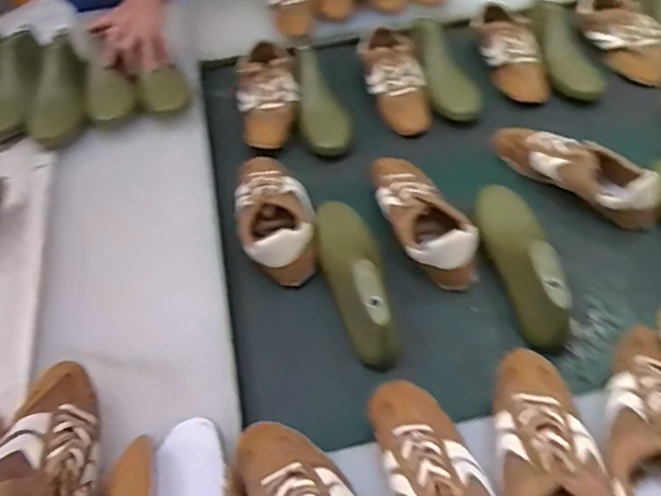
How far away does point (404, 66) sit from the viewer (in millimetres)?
1088

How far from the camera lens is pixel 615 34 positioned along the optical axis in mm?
1179

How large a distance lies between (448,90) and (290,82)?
0.278 m

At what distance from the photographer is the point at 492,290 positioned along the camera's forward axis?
0.822 meters

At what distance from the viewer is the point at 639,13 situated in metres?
1.144

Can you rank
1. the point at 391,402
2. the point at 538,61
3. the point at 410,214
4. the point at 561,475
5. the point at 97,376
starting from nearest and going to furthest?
the point at 561,475 < the point at 391,402 < the point at 97,376 < the point at 410,214 < the point at 538,61

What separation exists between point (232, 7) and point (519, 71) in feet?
1.799

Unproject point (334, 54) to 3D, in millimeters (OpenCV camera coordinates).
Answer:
(7, -390, 1230)

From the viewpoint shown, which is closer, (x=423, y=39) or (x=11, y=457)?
(x=11, y=457)

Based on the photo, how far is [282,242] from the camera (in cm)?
79.5

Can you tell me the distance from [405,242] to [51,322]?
53.2 centimetres

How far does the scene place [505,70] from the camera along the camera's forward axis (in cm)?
110.7

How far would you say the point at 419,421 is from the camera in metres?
0.608

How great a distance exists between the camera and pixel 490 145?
1030mm

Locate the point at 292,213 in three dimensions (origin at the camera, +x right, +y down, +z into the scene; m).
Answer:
(-0.053, -0.048, 0.850)

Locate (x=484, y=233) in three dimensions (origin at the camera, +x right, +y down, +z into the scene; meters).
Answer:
(0.210, -0.019, 0.832)

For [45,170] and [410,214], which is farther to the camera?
[45,170]

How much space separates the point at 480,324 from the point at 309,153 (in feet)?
1.372

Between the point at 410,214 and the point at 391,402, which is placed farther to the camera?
the point at 410,214

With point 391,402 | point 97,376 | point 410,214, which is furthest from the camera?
point 410,214

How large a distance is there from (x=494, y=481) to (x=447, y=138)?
64.1 cm

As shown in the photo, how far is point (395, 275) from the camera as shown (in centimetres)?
81.8

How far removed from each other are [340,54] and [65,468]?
931 mm
